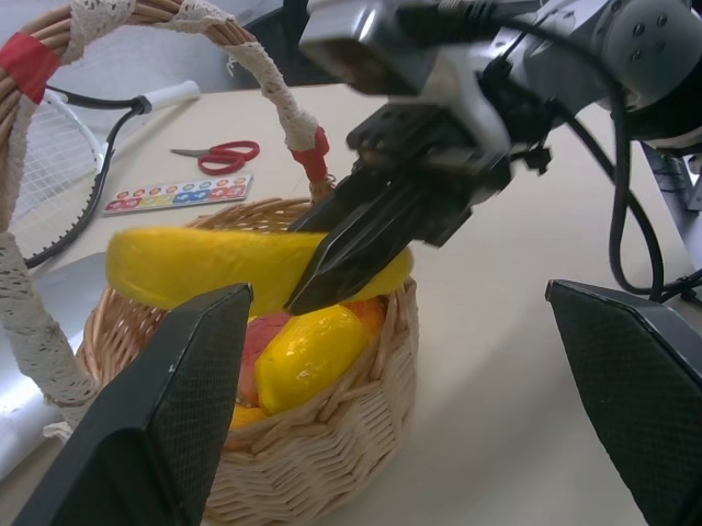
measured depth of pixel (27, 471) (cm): 28.7
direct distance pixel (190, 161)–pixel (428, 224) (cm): 57.0
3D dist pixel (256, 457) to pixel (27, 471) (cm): 21.1
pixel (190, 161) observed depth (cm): 65.8
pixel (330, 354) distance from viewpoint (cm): 22.8
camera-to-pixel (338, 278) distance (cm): 16.6
